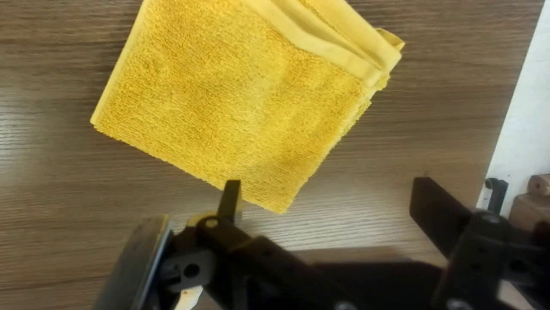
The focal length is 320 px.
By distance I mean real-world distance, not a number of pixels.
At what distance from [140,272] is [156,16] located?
195 mm

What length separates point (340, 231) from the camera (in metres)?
0.335

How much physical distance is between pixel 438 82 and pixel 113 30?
0.871 ft

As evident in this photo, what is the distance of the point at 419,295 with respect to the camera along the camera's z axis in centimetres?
8.0

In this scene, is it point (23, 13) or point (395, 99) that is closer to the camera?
point (23, 13)

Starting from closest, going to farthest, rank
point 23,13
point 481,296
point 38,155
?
point 481,296
point 23,13
point 38,155

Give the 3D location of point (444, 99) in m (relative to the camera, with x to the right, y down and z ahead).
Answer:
(0.152, -0.050, 0.283)

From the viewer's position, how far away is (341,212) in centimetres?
32.5

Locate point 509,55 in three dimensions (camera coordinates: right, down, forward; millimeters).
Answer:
(202, -86, 272)

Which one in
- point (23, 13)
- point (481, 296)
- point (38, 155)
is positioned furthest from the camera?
point (38, 155)

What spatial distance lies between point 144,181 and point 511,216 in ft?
4.796

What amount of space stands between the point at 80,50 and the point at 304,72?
0.552 ft

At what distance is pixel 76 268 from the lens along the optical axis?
0.316 m

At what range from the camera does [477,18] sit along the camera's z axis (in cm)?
25.5

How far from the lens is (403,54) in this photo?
0.860 feet

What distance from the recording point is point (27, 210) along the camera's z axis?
0.284 meters

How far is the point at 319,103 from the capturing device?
0.853 feet

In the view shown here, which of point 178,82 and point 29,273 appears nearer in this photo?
point 178,82

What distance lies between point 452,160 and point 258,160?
193mm

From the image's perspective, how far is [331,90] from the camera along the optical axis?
25.5cm

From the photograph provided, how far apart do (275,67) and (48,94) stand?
177 mm

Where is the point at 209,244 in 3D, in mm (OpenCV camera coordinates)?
(-22, 30, 107)

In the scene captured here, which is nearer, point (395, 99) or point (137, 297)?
point (137, 297)
